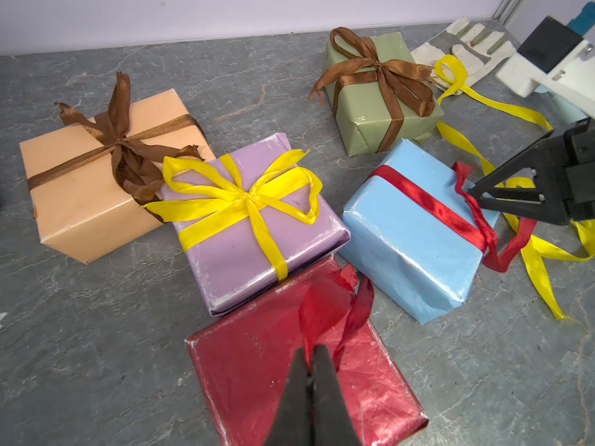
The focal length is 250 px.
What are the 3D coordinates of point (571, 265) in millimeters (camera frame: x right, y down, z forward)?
(367, 53, 325)

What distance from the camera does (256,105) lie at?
1.332 ft

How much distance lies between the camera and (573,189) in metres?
0.177

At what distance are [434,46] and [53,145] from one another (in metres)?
0.645

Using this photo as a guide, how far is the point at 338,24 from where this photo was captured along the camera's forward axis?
0.547 m

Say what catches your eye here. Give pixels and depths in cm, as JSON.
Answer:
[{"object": "red ribbon", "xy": [427, 201], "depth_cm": 25.4}, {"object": "yellow bow", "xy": [246, 199], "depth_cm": 23.3}, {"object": "lilac box", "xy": [239, 262], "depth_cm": 21.6}, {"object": "tan box", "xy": [92, 201], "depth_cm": 24.6}, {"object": "tabletop", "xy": [99, 327], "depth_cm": 25.9}, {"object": "red box", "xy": [254, 367], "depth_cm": 18.6}]

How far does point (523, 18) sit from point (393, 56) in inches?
19.00

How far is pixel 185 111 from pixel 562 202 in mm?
372

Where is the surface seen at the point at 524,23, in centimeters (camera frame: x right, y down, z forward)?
(53.5, -43.9, 56.7)

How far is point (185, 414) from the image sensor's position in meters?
0.234

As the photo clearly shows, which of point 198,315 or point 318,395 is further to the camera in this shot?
point 198,315

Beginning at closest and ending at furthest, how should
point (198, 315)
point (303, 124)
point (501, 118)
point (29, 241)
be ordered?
point (198, 315)
point (29, 241)
point (303, 124)
point (501, 118)

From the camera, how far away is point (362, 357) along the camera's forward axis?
0.200 metres

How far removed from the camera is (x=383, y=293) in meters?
0.292

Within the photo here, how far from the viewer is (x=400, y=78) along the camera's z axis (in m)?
0.351

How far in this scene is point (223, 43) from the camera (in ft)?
1.529

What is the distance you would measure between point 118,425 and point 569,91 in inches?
17.69

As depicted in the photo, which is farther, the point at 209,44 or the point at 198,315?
the point at 209,44
